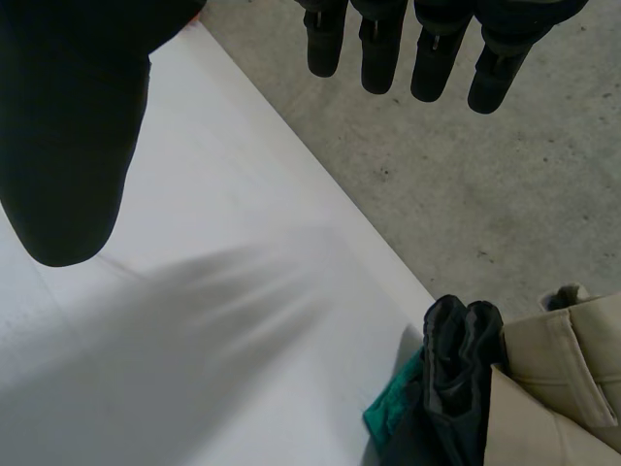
Tell me the distance from the camera to the surface at (507, 146).
About 57.1 cm.
Where in the image do you see a black folded cloth, and how far from the camera (in centimeters)? If it isn't there, say "not visible".
(461, 359), 27.3 cm
Judge whether the surface at (542, 47) lies more than 20 cm away from the camera. Return a boolean.
True
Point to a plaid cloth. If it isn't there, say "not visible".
not visible
